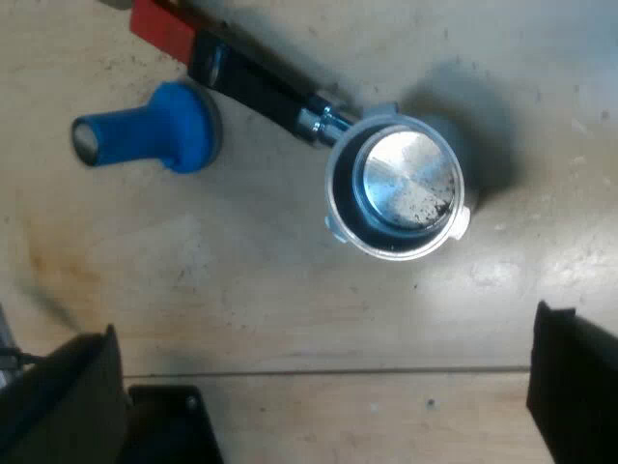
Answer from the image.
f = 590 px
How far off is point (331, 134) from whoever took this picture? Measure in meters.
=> 0.268 m
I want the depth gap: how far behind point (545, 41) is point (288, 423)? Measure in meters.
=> 0.131 m
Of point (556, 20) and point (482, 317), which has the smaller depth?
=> Point (556, 20)
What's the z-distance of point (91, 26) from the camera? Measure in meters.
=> 0.377 m
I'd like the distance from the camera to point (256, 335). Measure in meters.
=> 0.356 m
